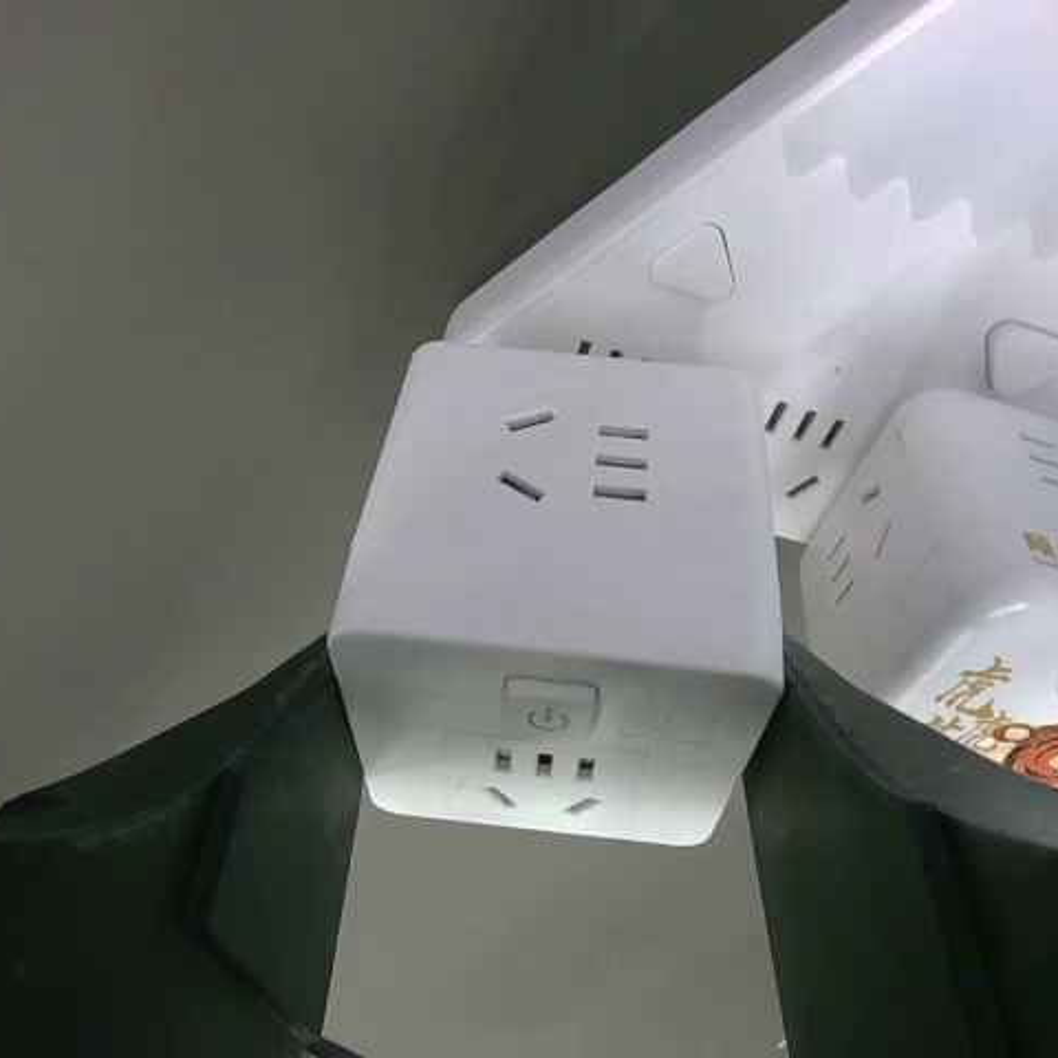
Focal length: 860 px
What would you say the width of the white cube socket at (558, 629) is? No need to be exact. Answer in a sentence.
A gripper closing on the white cube socket at (558, 629) needs an opening of about 6 cm.
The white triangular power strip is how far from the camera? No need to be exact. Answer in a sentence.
The estimated depth of the white triangular power strip from the camera is 15 cm.
